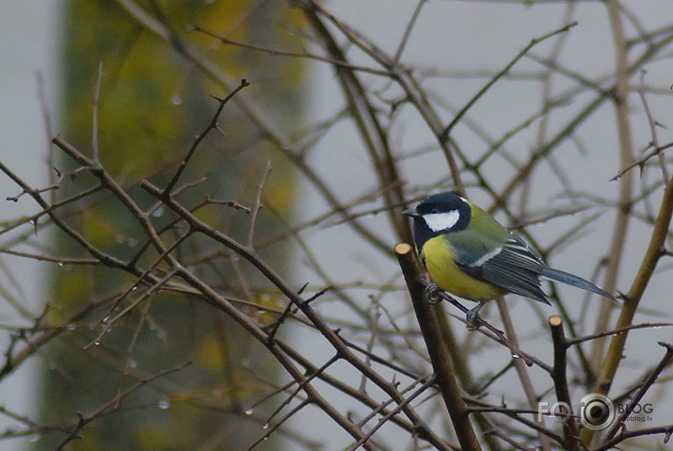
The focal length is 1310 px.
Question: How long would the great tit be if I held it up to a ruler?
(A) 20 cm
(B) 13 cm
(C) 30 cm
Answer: B

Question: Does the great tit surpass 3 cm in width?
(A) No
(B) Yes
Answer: B

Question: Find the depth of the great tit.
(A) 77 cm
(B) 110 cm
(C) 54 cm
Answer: A

